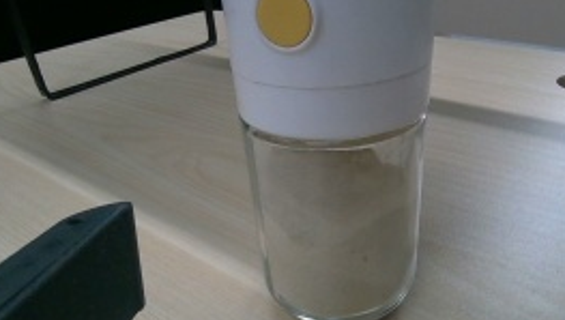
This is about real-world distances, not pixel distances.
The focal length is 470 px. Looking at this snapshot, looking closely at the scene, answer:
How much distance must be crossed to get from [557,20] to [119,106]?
1.429 metres

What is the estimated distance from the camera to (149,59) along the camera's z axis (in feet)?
1.671

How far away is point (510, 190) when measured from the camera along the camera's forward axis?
0.252 metres

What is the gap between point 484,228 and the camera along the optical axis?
225mm

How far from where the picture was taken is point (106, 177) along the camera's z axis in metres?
0.300

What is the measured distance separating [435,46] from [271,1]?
1.363 feet

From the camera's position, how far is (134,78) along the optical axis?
460mm

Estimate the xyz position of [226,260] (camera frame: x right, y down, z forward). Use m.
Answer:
(-0.026, 0.048, 0.223)

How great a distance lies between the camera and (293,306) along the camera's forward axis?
0.180m

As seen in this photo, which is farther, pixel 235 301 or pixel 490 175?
pixel 490 175

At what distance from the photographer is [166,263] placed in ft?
0.739

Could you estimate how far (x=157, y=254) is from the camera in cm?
23.1

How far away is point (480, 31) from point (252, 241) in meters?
1.554

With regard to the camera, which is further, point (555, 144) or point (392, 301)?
point (555, 144)

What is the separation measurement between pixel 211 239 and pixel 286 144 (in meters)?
0.110

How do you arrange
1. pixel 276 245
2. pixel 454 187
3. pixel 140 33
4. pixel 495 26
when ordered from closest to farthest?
pixel 276 245 → pixel 454 187 → pixel 140 33 → pixel 495 26

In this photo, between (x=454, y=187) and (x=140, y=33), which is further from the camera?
(x=140, y=33)

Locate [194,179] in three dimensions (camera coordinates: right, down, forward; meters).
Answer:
(-0.053, 0.012, 0.289)

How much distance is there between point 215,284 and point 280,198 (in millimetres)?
74

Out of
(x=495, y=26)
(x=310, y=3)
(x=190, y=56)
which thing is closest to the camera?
(x=310, y=3)

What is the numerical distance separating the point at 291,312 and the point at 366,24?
0.379 ft

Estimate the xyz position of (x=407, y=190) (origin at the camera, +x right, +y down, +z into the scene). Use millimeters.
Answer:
(43, 10, 158)

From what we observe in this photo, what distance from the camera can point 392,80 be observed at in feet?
0.436
